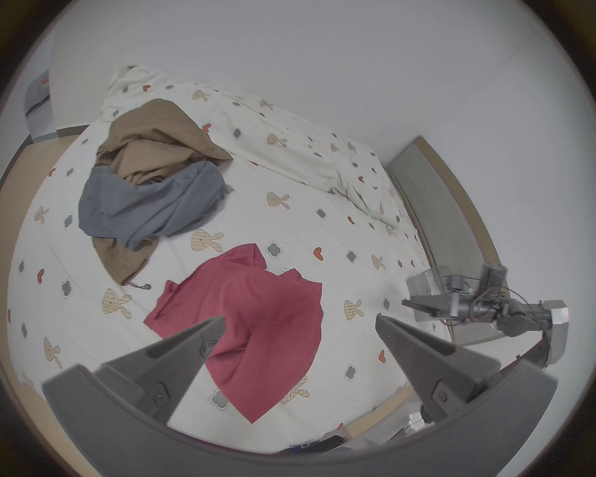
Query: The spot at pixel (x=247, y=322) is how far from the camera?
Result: Depth: 10.6 in.
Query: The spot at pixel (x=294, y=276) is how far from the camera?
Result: Depth: 15.0 in.
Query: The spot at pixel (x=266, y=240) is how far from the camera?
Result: Depth: 17.4 in.
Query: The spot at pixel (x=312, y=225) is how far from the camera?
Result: Depth: 21.5 in.
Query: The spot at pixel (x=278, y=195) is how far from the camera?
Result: Depth: 21.4 in.
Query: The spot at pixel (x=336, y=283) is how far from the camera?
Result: Depth: 19.0 in.
